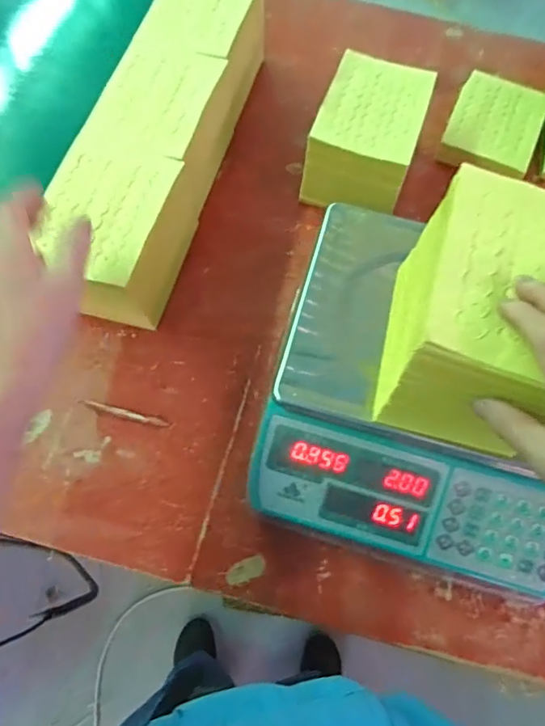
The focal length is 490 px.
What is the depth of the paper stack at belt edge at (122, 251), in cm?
53.7
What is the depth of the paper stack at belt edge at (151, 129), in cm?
59.6
